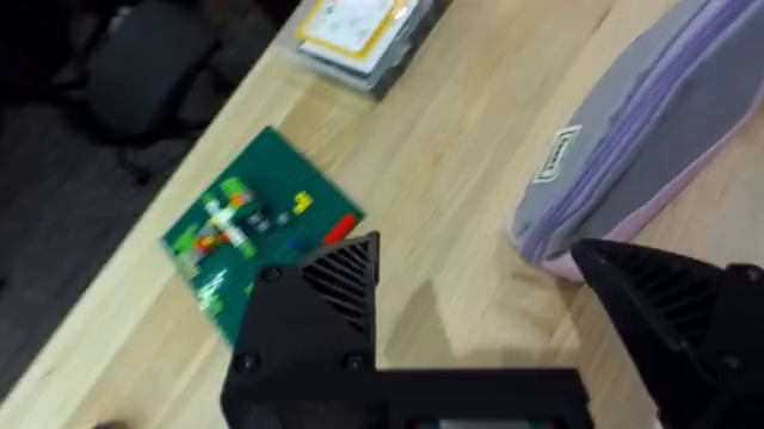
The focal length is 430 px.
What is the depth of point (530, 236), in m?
0.258
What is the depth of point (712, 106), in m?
0.266
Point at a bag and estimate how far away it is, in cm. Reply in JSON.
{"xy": [646, 142], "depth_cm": 24.7}
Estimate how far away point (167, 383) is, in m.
0.384
